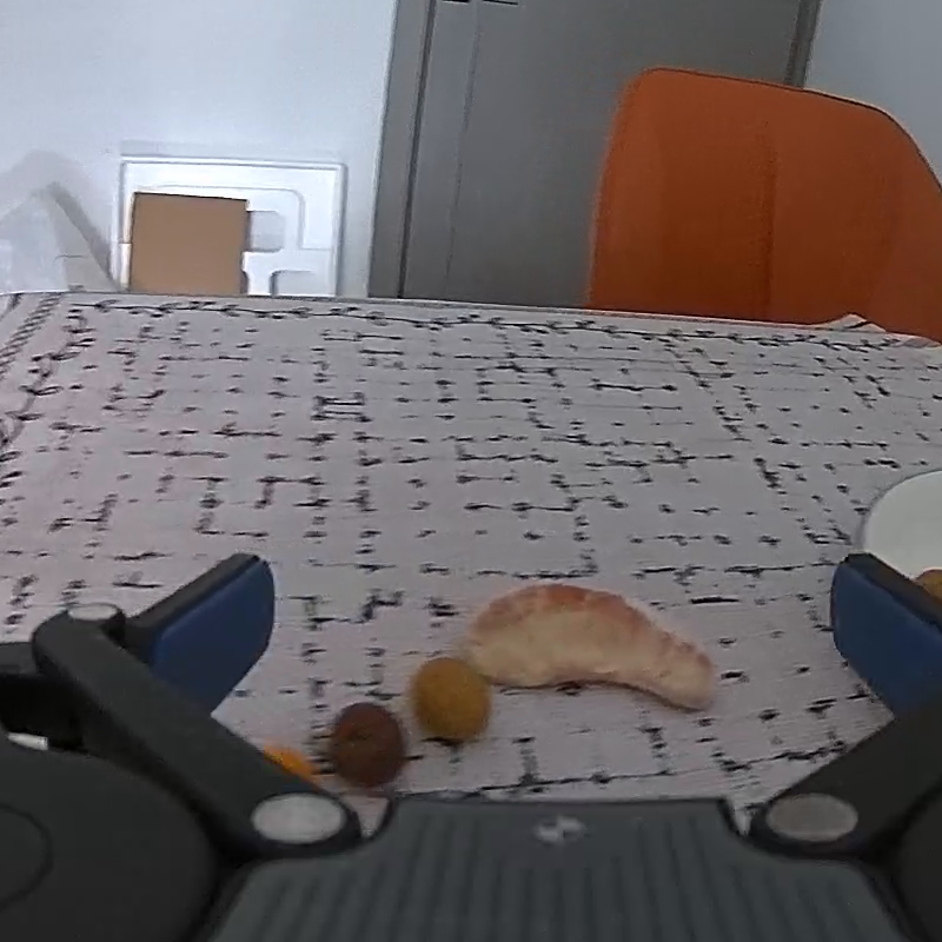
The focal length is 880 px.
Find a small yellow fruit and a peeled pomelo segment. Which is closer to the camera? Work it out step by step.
Small yellow fruit: at (450, 697), depth ≈ 25.3 cm
Peeled pomelo segment: at (586, 645), depth ≈ 29.0 cm
Compare the depths: 25.3 < 29.0
Closer to the camera: small yellow fruit
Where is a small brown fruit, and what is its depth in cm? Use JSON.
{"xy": [370, 745], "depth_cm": 23.0}
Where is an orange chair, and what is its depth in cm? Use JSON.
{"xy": [776, 211], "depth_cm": 91.3}
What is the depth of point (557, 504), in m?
0.380
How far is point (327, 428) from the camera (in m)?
0.415
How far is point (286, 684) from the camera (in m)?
0.265
